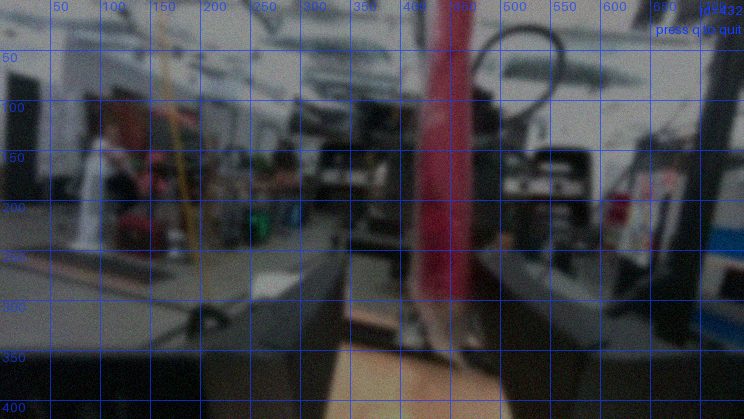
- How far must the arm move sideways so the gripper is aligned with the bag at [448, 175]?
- 0.9 cm right.
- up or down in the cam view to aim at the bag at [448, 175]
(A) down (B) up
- B
